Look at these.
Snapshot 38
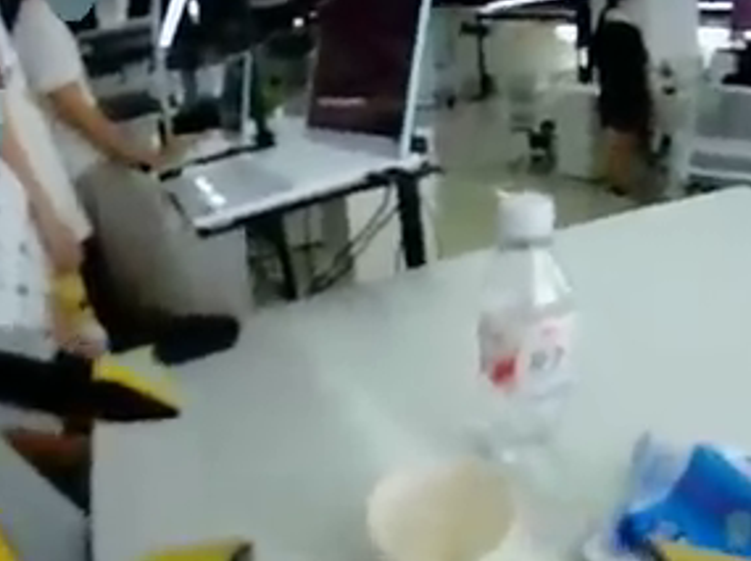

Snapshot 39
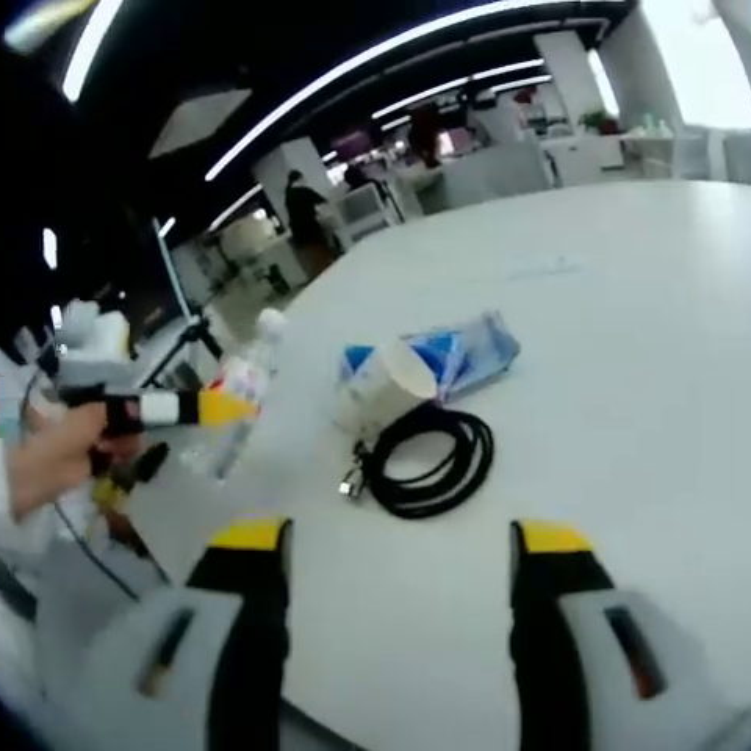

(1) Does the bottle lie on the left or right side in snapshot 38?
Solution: right
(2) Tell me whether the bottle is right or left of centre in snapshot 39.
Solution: left
